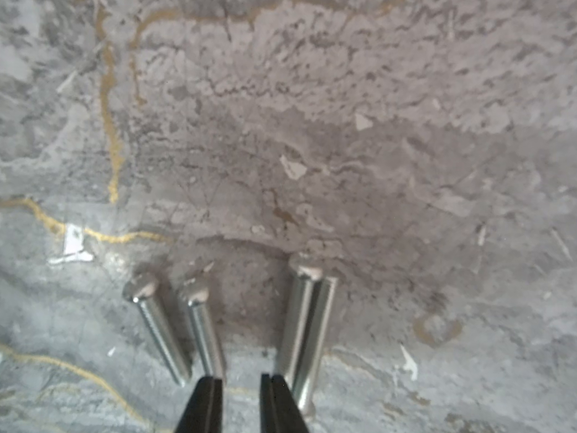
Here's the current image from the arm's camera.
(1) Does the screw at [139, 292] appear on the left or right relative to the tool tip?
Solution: left
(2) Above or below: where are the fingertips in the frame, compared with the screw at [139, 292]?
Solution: below
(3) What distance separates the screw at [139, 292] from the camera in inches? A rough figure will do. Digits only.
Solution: 4
